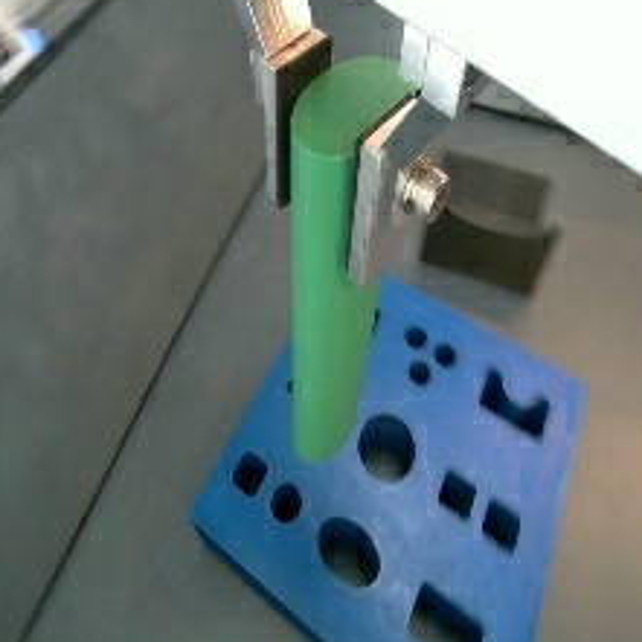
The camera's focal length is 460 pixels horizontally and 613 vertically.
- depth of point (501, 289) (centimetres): 48.3
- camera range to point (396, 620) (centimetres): 29.8
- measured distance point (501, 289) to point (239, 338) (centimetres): 27.5
